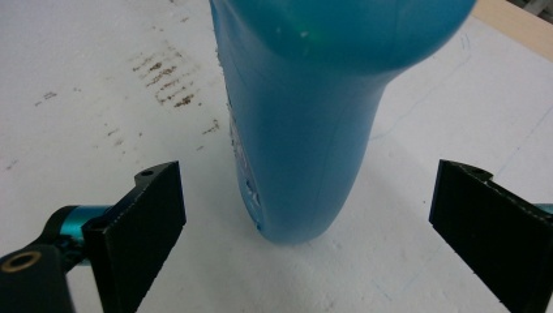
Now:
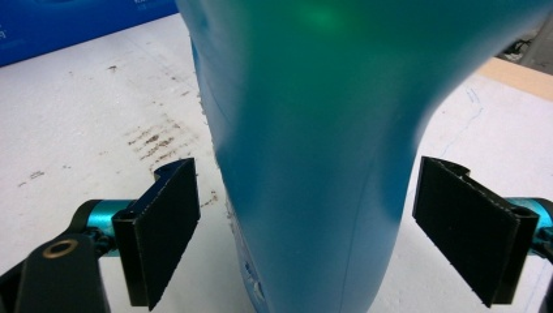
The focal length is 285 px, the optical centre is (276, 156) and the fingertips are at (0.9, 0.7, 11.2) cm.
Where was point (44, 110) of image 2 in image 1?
[42, 27]
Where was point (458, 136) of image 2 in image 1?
[442, 82]
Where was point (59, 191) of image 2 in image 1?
[74, 112]
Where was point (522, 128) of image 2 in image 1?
[501, 78]
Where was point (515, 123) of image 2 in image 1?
[497, 72]
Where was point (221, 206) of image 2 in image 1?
[222, 134]
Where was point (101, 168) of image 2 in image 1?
[109, 93]
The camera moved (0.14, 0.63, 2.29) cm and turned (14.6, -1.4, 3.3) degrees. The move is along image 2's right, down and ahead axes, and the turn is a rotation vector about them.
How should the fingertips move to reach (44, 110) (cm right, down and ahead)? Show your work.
Match in image 1: (42, 27)
Lens distortion: small
Corrected for the turn = (42, 27) rotated by (-14.6, 1.4, -3.3) degrees = (65, 120)
Shift in x = 65 - 44 = 21 px
Pixels from centre = 65 - 276 = -211 px
Depth = (focal length * move right - pixels from centre * move ahead) / shift = (285 * 0.14 - (-211) * 2.29) / 21 = (39.9 - (-483.19)) / 21 = 523.09 / 21 = 24.9 cm
Right of the camera: about -20.5 cm
Down from the camera: about -4.1 cm
From the fingertips = (right, down, depth) - fingertips = (-20.5, -4.1, 24.9) - (0.9, 0.7, 11.2) = (-21.4, -4.8, 13.7) cm
Between the fingers? no
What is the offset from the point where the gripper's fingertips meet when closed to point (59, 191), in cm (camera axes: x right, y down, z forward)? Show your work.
Match in image 1: (74, 112)
Lens distortion: small
Corrected for the turn = (74, 112) rotated by (-14.6, 1.4, -3.3) degrees = (85, 196)
Shift in x = 85 - 59 = 26 px
Pixels from centre = 85 - 276 = -191 px
Depth = (focal length * move right - pixels from centre * move ahead) / shift = (285 * 0.14 - (-191) * 2.29) / 26 = (39.9 - (-437.39)) / 26 = 477.29 / 26 = 18.4 cm
Right of the camera: about -14.2 cm
Down from the camera: about 2.3 cm
From the fingertips = (right, down, depth) - fingertips = (-14.2, 2.3, 18.4) - (0.9, 0.7, 11.2) = (-15.1, 1.6, 7.2) cm
Between the fingers? no
